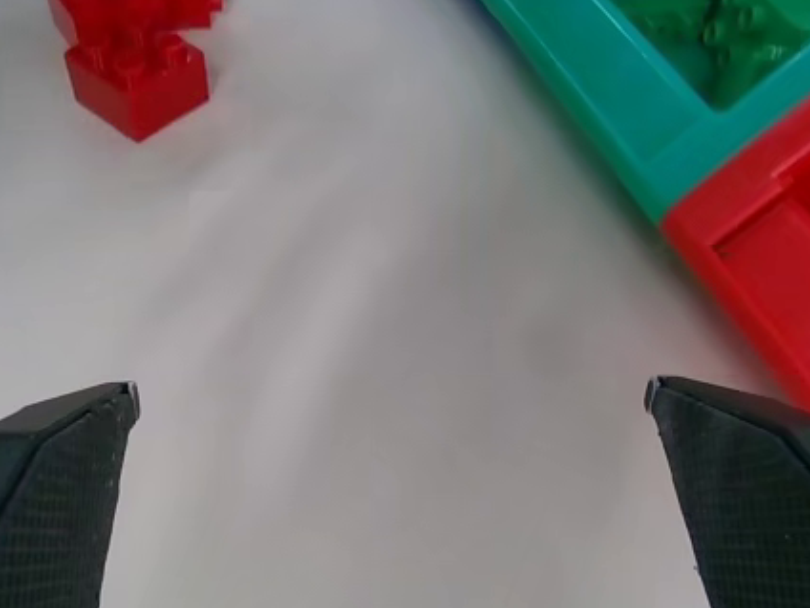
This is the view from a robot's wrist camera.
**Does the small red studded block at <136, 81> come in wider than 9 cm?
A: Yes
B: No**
B

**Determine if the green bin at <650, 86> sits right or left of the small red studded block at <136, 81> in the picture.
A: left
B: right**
B

